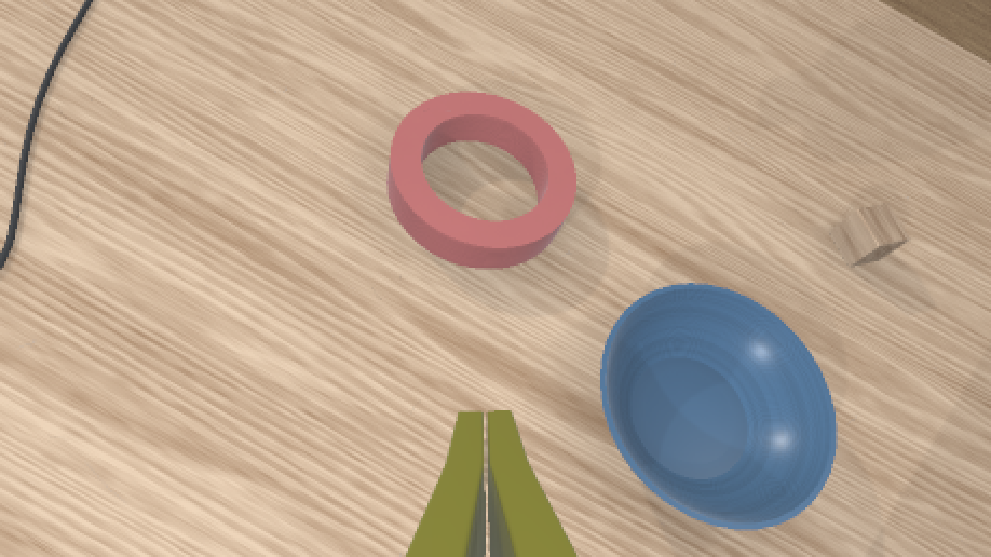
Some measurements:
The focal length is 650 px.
From the gripper's perspective, how far above or below its aim is the roll of tape at pixel [504, 134] (millimetres)?
up: 11 mm

sideways move needed to align with the cube at pixel [869, 234]?
Options: right: 255 mm | left: 255 mm
right: 255 mm

How far does the TCP still need to travel forward to reach the level of the cube at pixel [869, 234]?
Options: 707 mm | 294 mm | 456 mm | 1096 mm
294 mm

